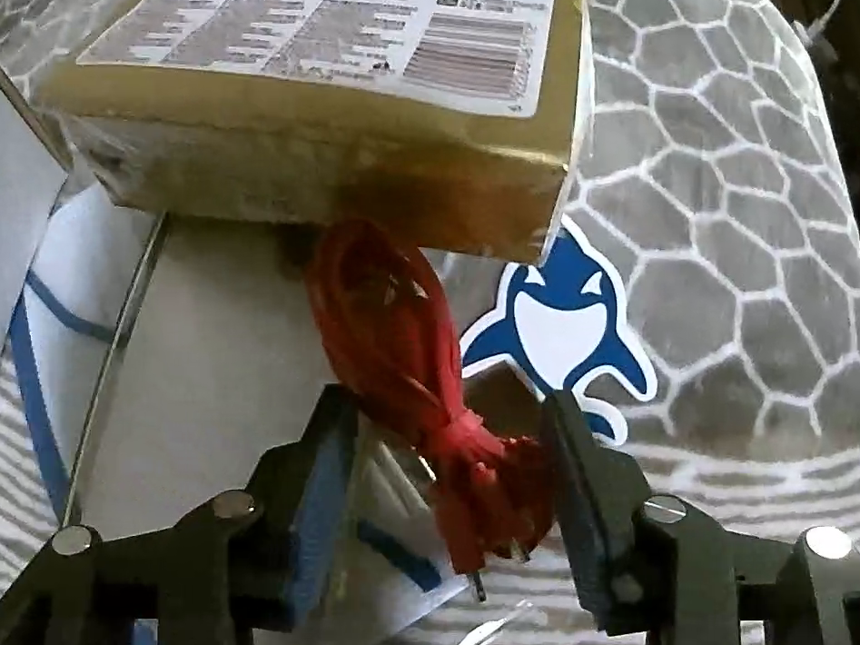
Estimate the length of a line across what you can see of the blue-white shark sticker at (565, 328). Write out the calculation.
True size ≈ 5.1 cm
Edges: (498, 286), (657, 386)
Apparent size = √((657 - 498)² + (386 - 286)²) = 188 px
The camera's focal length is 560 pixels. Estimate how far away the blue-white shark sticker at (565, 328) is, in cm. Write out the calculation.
Distance = focal length · true size / apparent size = 560 · 5.1 / 188 = 15.2 cm
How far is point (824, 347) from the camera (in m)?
0.14
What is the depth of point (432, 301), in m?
0.12
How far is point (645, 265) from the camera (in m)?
0.16
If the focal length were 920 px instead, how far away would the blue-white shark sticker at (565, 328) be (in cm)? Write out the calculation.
Distance = focal length · true size / apparent size = 920 · 5.1 / 188 = 25.0 cm
